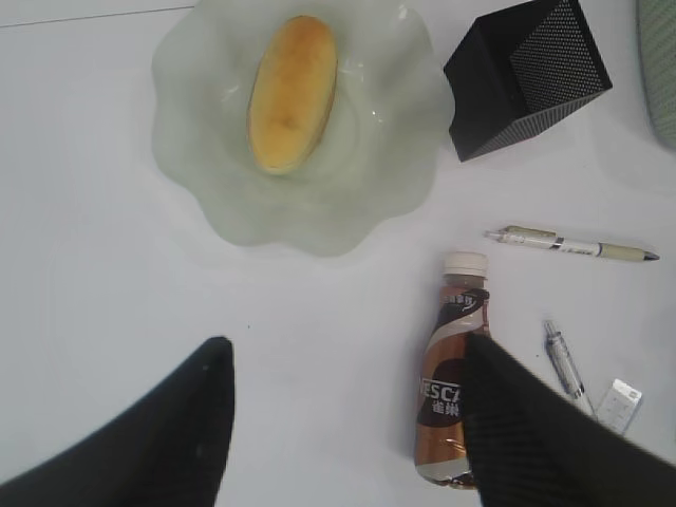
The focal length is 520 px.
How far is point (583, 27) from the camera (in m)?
0.342
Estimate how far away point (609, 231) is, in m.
0.441
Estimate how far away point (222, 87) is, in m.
0.410
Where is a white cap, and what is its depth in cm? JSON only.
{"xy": [461, 263], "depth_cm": 38.6}
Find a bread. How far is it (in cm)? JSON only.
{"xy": [294, 87], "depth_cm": 36.1}
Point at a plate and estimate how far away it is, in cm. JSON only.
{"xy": [370, 171], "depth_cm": 42.0}
